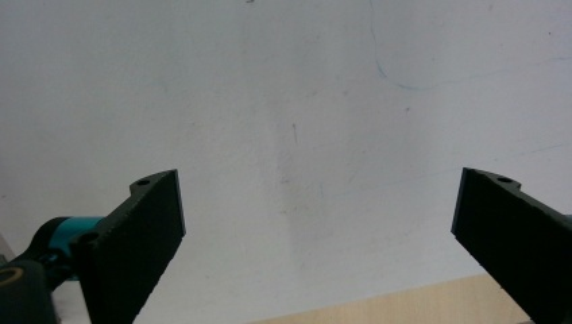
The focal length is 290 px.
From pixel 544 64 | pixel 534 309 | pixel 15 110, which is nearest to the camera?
pixel 534 309

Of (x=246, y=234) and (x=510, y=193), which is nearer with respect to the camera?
(x=510, y=193)

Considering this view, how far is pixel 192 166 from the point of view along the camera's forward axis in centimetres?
21.8

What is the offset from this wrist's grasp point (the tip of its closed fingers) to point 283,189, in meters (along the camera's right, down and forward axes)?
(-0.010, 0.016, 0.120)

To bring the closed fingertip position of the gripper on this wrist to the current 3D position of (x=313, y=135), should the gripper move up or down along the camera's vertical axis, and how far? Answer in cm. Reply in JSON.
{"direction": "up", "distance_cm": 2.6}

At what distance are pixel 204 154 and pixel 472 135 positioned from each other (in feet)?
0.684

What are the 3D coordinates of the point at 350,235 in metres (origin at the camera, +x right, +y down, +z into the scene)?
(0.056, 0.064, 0.254)

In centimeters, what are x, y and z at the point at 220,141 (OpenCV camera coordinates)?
(-4.7, -1.5, 21.3)

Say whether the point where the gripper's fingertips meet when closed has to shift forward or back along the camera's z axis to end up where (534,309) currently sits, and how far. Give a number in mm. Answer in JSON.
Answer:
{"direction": "back", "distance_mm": 43}

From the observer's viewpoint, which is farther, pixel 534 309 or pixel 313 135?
pixel 313 135

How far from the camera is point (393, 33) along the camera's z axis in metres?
0.197

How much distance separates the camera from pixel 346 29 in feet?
0.634

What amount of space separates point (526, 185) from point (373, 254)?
145 mm

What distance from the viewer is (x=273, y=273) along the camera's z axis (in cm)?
26.1

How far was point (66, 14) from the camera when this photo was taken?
17.6 centimetres

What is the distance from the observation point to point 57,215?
0.730ft

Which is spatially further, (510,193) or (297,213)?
(297,213)

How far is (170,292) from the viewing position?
0.258m

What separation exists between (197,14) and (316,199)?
15.6 centimetres

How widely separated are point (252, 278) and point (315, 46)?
0.653 feet

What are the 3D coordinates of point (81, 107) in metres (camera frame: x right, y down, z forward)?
(-0.137, -0.037, 0.196)

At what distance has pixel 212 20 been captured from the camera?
0.184m

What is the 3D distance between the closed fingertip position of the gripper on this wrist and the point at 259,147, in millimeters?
110

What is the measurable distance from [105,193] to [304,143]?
0.154m

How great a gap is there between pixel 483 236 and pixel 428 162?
0.523 ft

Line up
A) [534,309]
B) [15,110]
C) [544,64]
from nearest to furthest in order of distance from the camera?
[534,309] → [15,110] → [544,64]

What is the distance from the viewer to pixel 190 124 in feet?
0.678
